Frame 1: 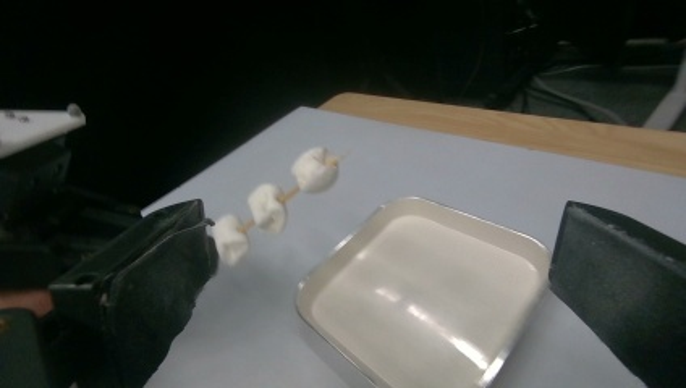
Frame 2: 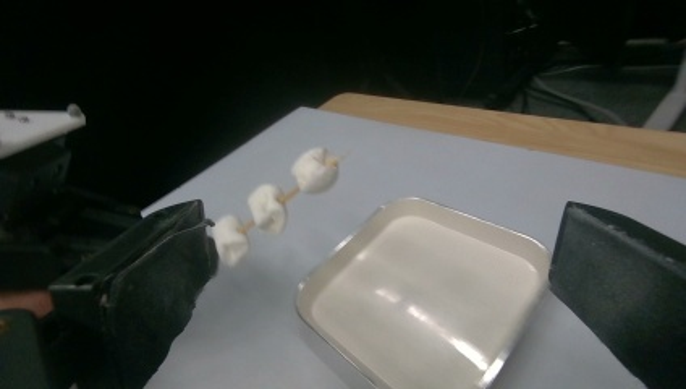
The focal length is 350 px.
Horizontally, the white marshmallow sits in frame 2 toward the left.
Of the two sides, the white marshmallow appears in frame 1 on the left.
